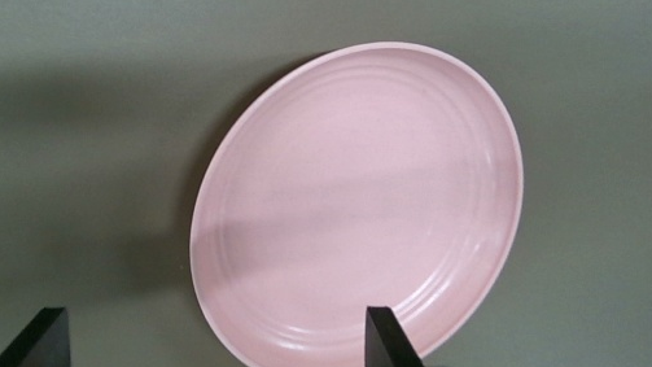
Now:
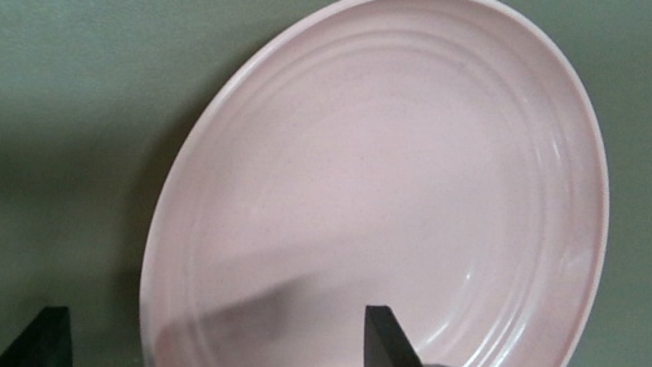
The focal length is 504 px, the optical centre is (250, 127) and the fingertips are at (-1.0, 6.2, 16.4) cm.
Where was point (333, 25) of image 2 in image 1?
[334, 62]
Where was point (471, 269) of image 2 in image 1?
[419, 233]
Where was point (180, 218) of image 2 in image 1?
[224, 170]
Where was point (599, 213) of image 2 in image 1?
[514, 205]
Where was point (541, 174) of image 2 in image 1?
[477, 173]
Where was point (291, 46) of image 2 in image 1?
[304, 74]
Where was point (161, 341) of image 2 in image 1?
[199, 239]
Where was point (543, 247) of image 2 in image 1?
[474, 224]
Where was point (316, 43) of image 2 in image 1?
[323, 71]
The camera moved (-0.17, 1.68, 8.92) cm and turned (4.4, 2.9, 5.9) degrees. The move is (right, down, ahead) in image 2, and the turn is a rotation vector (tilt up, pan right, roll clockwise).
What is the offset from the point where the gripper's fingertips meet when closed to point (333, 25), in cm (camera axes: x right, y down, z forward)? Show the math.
Match in image 1: (334, 62)
Lens distortion: small
With the camera's turn undone = (334, 62) rotated by (-4.4, -2.9, -5.9) degrees = (302, 94)
Shift in y = 94 - 25 = 69 px
Pixels from centre = 94 - 127 = -33 px
Depth = (focal length × move down - pixels from centre × move ahead) / shift = (504 × 1.68 - (-33) × 8.92) / 69 = (846.72 - (-294.36)) / 69 = 1141.08 / 69 = 16.5 cm
Right of the camera = (x - centre x) × depth / focal length = (333 - 250) × 16.5 / 504 = 2.7 cm
Down from the camera = (y - centre y) × depth / focal length = (25 - 127) × 16.5 / 504 = -3.3 cm
From the fingertips = (right, down, depth) - fingertips = (2.7, -3.3, 16.5) - (-1.0, 6.2, 16.4) = (3.7, -9.5, 0.1) cm
Between the fingers? no
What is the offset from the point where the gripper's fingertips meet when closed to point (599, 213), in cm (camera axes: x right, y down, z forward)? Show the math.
Match in image 1: (514, 205)
Lens distortion: small
With the camera's turn undone = (514, 205) rotated by (-4.4, -2.9, -5.9) degrees = (494, 217)
Shift in x = 494 - 599 = -105 px
Pixels from centre = 494 - 250 = 244 px
Depth = (focal length × move right - pixels from centre × move ahead) / shift = (504 × (-0.17) - 244 × 8.92) / (-105) = (-85.68 - 2176.48) / (-105) = -2262.16 / (-105) = 21.5 cm
Right of the camera ≈ 15.1 cm
Down from the camera ≈ 3.7 cm
From the fingertips = (right, down, depth) - fingertips = (15.1, 3.7, 21.5) - (-1.0, 6.2, 16.4) = (16.1, -2.5, 5.1) cm
Between the fingers? no
